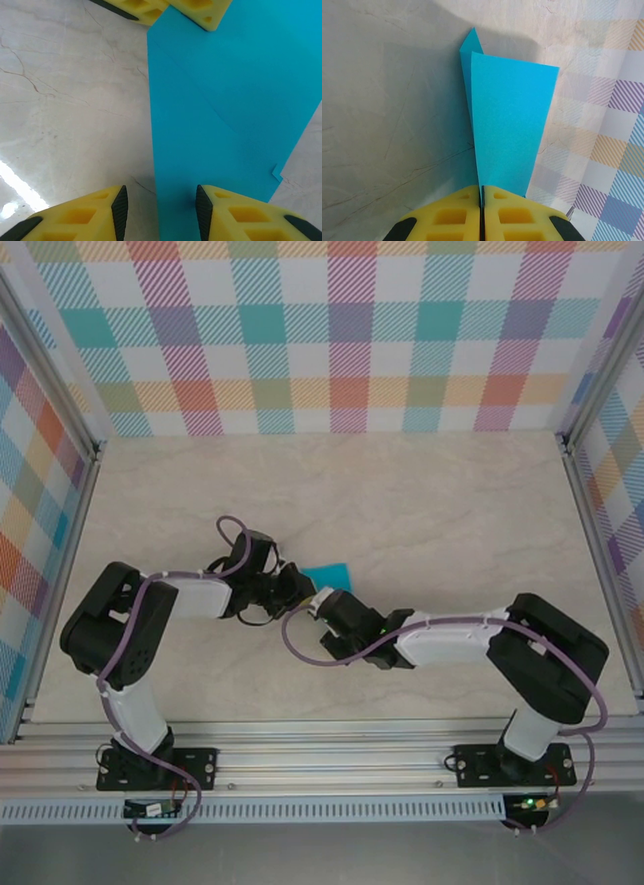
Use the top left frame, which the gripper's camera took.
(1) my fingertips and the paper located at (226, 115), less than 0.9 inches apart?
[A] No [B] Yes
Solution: A
